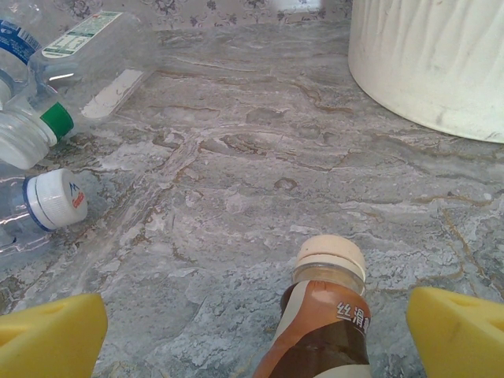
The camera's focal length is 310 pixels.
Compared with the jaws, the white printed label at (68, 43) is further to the left in the image.
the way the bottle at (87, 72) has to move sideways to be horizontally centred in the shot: right.
